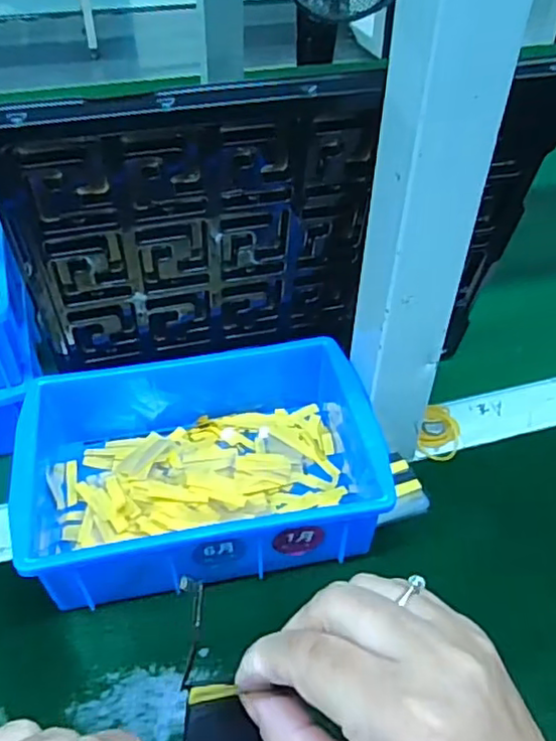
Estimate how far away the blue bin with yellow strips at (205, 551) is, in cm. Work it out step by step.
Opposite edges: (7, 505), (389, 448)
Real span: about 23.7 cm
Apparent span = sqrt((389 - 7)^2 + (505 - 448)^2) = 386 px
Focal length: about 640 px
Distance from the camera = focal length * real span / apparent span = 640 * 23.7 / 386 = 39.3 cm
